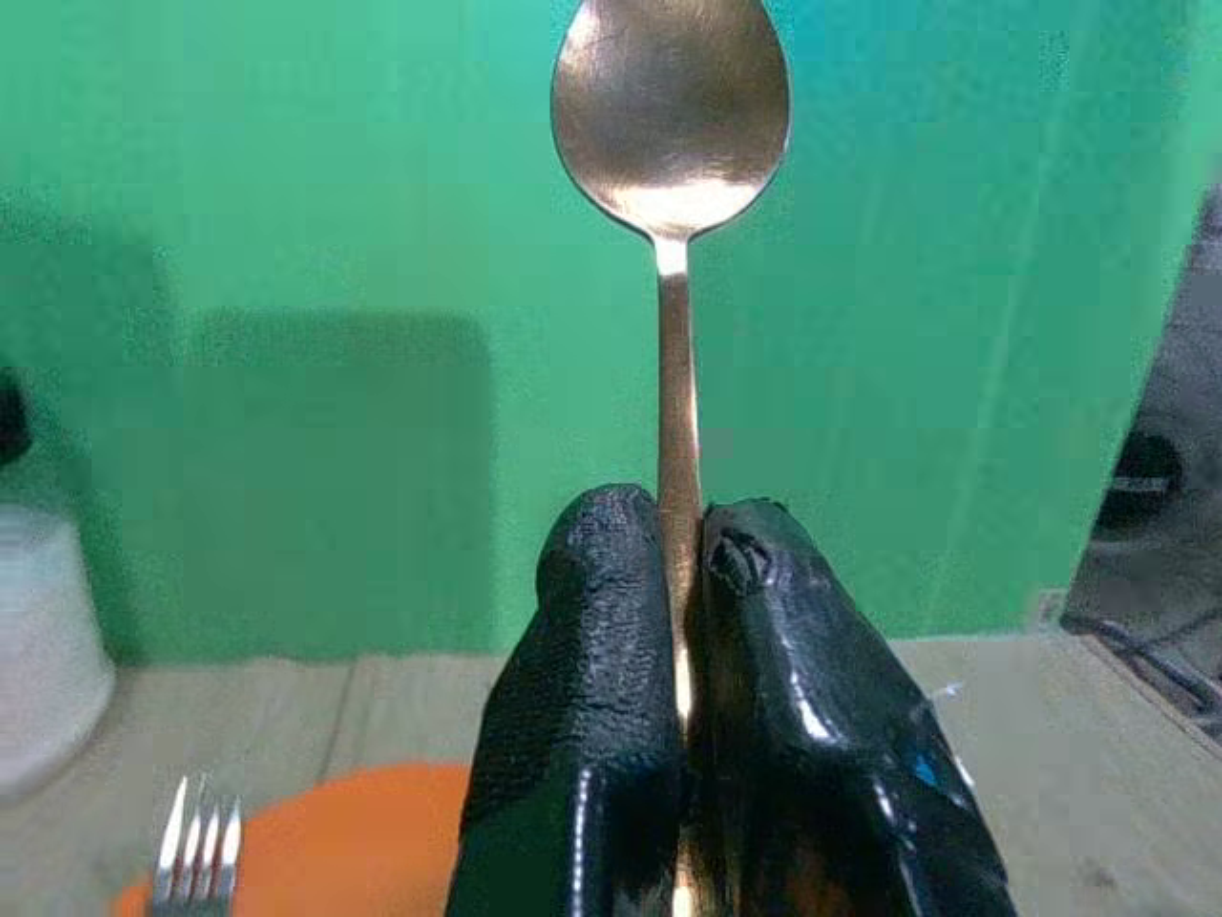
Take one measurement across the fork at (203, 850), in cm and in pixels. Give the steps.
Physical span ≈ 2.5 cm
Edge pixels: (160, 843), (237, 857)
Apparent span = √((237 - 160)² + (857 - 843)²) = 78 px
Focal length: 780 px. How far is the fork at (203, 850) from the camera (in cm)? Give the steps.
Distance = focal length × physical span / apparent span = 780 × 2.5 / 78 = 25.0 cm
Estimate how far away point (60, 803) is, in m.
0.308
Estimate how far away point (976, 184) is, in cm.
35.4
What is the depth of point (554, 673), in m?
0.064
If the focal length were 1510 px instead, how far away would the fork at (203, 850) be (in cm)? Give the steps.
Distance = focal length × physical span / apparent span = 1510 × 2.5 / 78 = 48.4 cm
